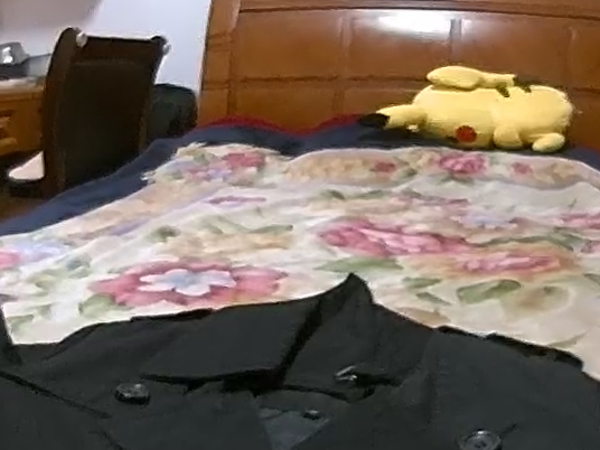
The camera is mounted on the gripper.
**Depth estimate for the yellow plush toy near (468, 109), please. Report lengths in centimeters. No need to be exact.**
164 centimeters

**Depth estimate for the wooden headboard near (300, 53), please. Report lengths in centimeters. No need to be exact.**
187 centimeters

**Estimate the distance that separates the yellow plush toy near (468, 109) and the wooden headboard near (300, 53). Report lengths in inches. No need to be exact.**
22 inches

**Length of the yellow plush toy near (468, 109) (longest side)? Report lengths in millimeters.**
388 millimeters

